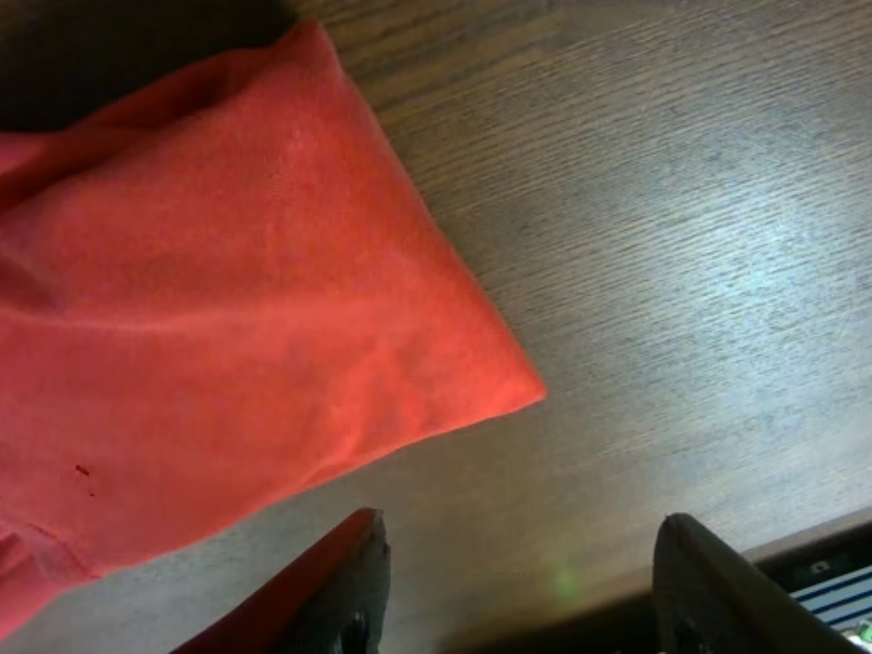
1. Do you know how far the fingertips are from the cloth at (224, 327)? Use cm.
12.6 centimetres
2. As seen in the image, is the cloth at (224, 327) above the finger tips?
yes
